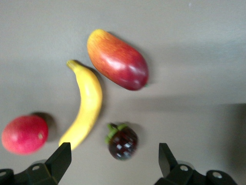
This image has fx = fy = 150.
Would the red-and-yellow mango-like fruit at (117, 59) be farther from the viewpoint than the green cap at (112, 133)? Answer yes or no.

No

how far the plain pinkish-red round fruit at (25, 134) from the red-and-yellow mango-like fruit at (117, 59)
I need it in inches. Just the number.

8.6

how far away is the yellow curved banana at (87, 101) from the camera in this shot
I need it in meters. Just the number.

0.269

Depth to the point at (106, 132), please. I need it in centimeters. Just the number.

32.0

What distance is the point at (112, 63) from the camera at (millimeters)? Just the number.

225

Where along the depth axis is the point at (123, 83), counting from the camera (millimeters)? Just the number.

239

